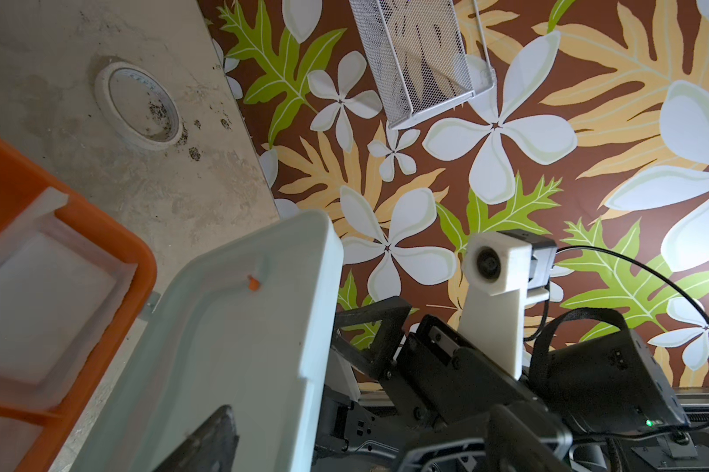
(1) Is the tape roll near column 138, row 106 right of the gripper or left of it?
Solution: left
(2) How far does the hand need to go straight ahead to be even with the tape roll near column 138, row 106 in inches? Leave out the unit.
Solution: 13.5
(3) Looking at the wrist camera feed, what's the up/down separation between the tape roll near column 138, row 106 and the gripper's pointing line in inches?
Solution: 3.2 up
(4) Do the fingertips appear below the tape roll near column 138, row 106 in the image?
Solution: yes
